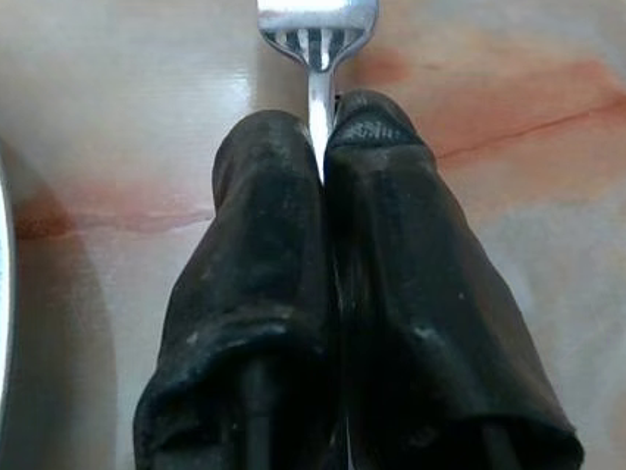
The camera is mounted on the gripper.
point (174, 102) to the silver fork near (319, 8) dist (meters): 0.036
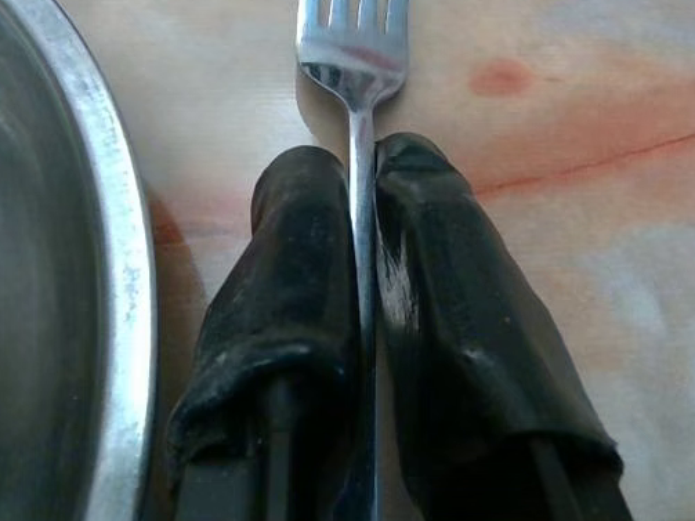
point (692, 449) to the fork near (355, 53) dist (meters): 0.099
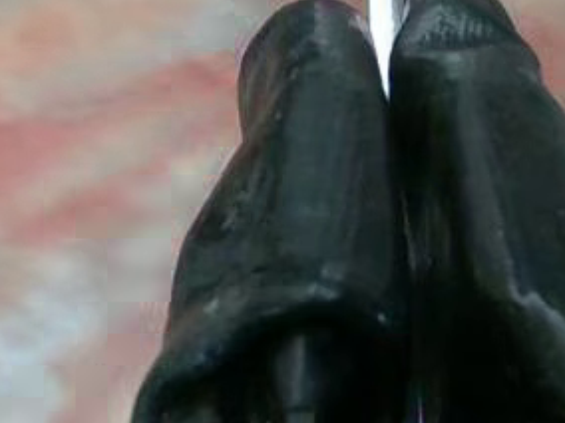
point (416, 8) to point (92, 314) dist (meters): 0.161
